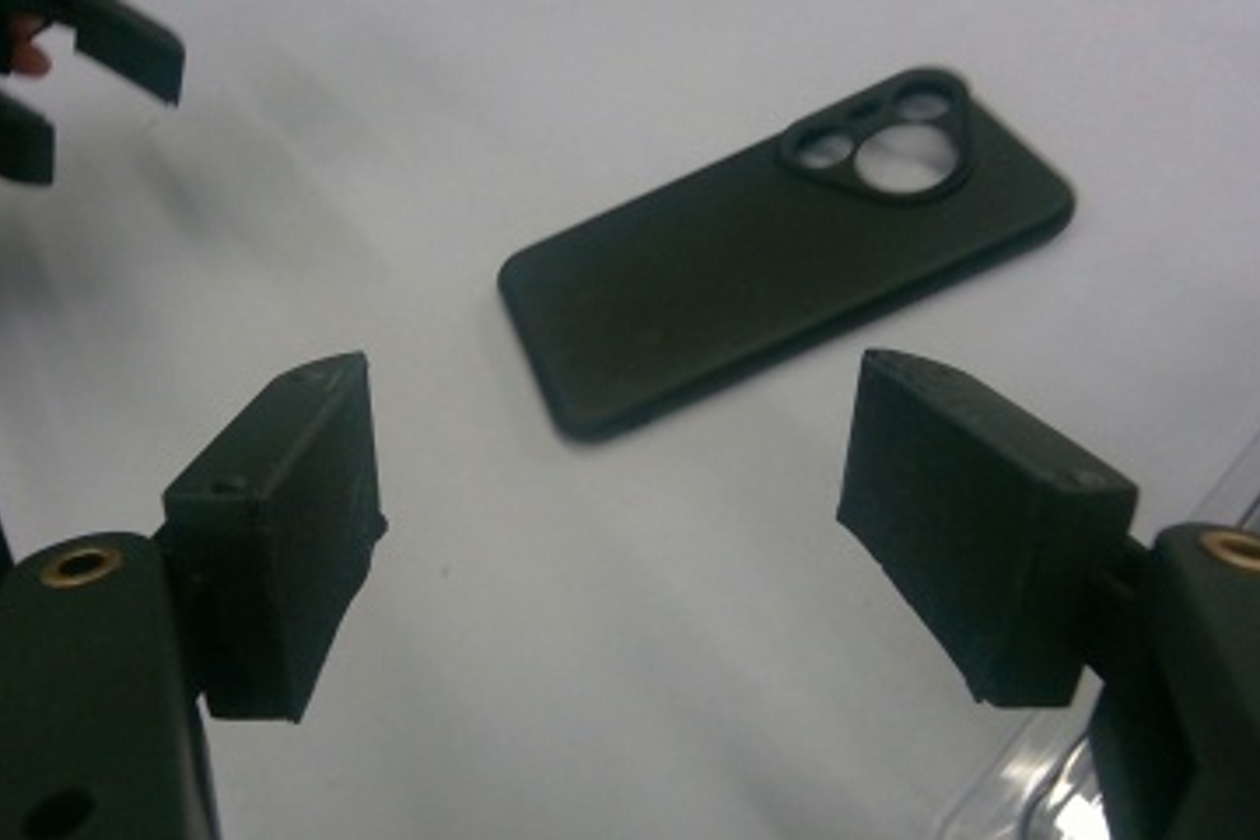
- longest dimension the phone
- 165 mm
